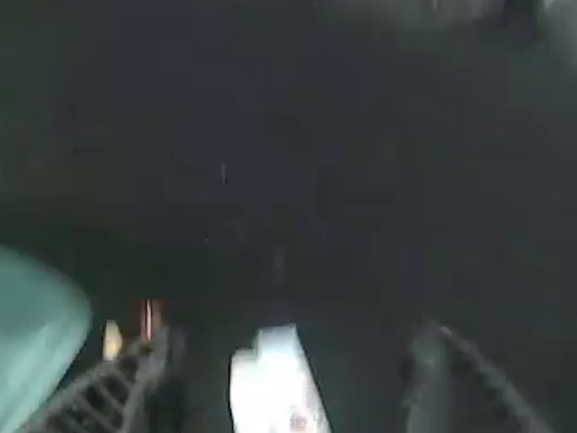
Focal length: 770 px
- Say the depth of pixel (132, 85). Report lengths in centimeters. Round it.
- 40 centimeters
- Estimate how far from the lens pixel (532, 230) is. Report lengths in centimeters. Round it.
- 39 centimeters
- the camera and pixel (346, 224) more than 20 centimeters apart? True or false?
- true
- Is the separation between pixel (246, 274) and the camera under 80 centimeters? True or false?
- true
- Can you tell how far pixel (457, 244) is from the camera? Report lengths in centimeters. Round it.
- 38 centimeters
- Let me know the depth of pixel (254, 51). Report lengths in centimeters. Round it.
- 43 centimeters
